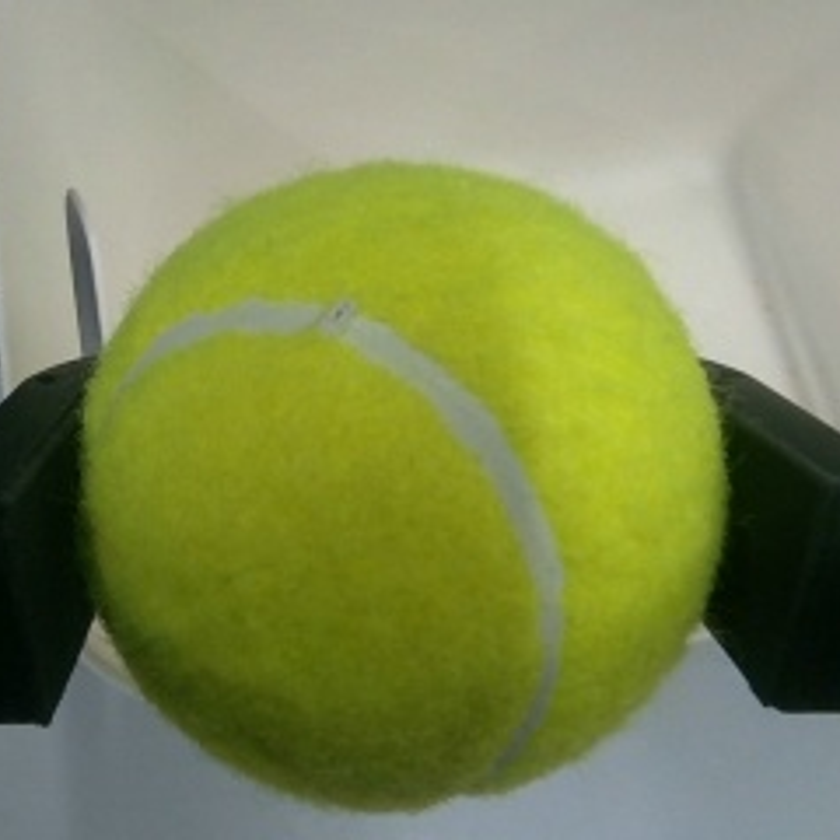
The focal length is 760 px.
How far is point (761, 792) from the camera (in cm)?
24.2
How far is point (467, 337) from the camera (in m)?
0.062
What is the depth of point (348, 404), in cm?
6.2
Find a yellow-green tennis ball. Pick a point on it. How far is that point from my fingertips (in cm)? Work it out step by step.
Where the fingertips would meet: pixel (384, 463), depth: about 11.2 cm
Yellow-green tennis ball: pixel (404, 484), depth: about 6.2 cm
Forward = object depth - fingertip depth = 6.2 - 11.2 = -5.0 cm
Right of the fingertips: about -0.2 cm
Down from the fingertips: about -0.1 cm
Distance = sqrt(forward^2 + right^2 + down^2) = sqrt((-5.0)^2 + (-0.2)^2 + (-0.1)^2) = 5.0 cm
